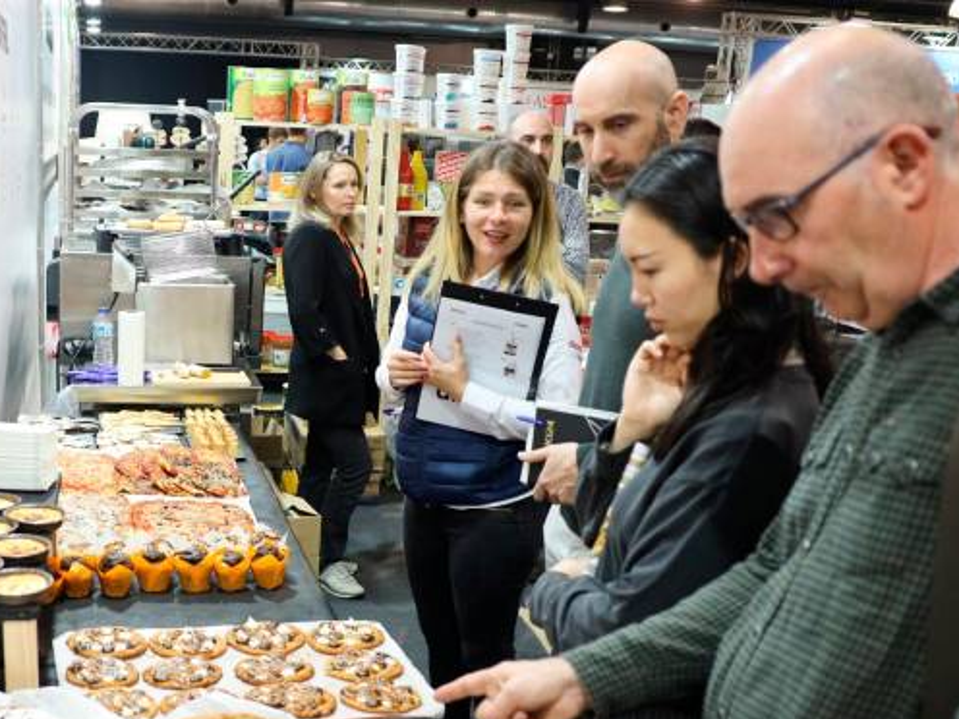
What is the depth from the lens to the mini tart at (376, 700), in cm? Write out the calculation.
Edges: (340, 698), (421, 698)
Physical size across the view ≈ 16.3 cm
Apparent size = 421 - 340 = 81 px
Focal length ≈ 1090 px
Distance from the camera = focal length * physical size / apparent size = 1090 * 16.3 / 81 = 219.3 cm
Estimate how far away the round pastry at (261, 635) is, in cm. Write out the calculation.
Edges: (226, 636), (305, 640)
Physical size across the view ≈ 17.5 cm
Apparent size = sqrt((305 - 226)^2 + (640 - 636)^2) = 79 px
Distance from the camera = focal length * physical size / apparent size = 1090 * 17.5 / 79 = 241.5 cm
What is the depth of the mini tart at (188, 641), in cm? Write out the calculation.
Edges: (149, 641), (226, 644)
Physical size across the view ≈ 16.8 cm
Apparent size = sqrt((226 - 149)^2 + (644 - 641)^2) = 77 px
Distance from the camera = focal length * physical size / apparent size = 1090 * 16.8 / 77 = 237.8 cm
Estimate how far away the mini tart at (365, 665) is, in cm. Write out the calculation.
Edges: (325, 669), (404, 667)
Physical size across the view ≈ 16.9 cm
Apparent size = sqrt((404 - 325)^2 + (669 - 667)^2) = 79 px
Distance from the camera = focal length * physical size / apparent size = 1090 * 16.9 / 79 = 233.2 cm
